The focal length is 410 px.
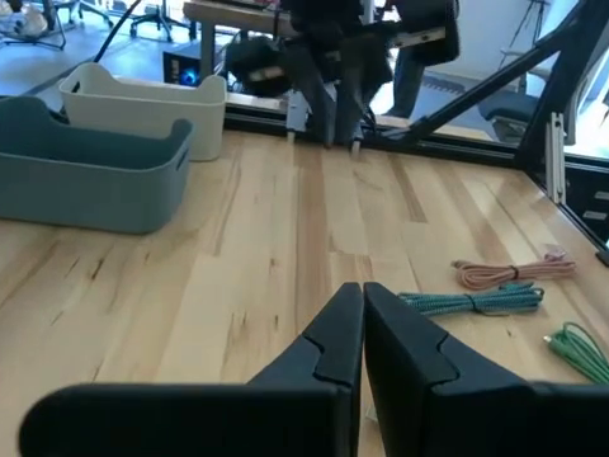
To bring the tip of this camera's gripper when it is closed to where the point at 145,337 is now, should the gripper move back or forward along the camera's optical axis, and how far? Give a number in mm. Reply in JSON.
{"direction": "forward", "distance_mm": 216}

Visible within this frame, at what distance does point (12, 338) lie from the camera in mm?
309

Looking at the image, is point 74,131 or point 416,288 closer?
point 416,288

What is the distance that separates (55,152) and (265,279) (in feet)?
1.006

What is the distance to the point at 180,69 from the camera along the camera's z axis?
7.704 feet

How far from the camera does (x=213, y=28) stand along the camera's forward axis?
178.4 centimetres

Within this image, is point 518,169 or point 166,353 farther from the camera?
point 518,169

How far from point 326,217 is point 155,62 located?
3425 millimetres

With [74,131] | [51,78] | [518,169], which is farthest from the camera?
[51,78]

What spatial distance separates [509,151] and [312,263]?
1.659ft

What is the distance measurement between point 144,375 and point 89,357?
4.3 cm

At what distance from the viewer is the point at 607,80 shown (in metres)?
3.376

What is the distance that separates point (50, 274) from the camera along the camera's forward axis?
36.6cm

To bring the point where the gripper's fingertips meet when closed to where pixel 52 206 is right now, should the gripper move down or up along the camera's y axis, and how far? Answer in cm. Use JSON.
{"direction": "up", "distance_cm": 4.1}

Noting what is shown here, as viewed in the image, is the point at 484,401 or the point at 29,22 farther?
the point at 29,22

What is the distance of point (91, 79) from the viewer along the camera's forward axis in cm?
57.3

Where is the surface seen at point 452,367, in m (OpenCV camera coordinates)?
(0.022, 0.021, 0.061)

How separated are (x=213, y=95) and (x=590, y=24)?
0.564 metres

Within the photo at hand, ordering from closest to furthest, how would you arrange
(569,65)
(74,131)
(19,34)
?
(74,131) → (569,65) → (19,34)

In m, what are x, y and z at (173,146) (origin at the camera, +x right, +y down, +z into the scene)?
(-0.153, -0.096, 0.489)

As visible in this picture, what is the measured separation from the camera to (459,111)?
657 millimetres

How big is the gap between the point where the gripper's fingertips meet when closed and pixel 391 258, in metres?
0.351

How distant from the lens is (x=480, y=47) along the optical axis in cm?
356.7

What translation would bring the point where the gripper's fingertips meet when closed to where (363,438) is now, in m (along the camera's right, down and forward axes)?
(0.024, 0.123, 0.168)

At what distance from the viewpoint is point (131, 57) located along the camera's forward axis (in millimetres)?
3447

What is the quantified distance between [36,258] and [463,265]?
0.423 metres

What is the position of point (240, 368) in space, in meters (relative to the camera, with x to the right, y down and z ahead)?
(-0.048, 0.106, 0.311)
